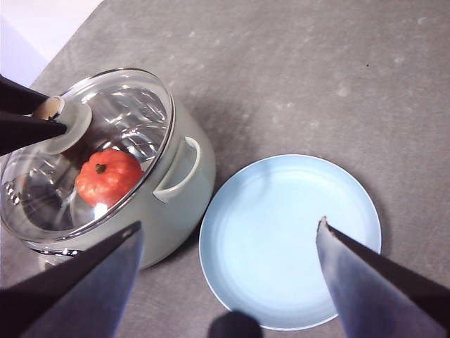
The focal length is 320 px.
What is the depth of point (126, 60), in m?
0.706
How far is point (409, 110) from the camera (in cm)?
39.8
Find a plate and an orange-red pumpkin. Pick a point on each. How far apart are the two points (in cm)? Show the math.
Plate: at (281, 239), depth ≈ 36.8 cm
Orange-red pumpkin: at (107, 176), depth ≈ 37.5 cm
Difference in the image plane ≈ 21.7 cm
Depth difference = 37.5 − 36.8 = 0.7 cm
Straight-line distance = √(difference in the image plane² + depth difference²) = √(21.7² + 0.7²) = 21.7 cm
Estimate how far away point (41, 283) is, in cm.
6.6
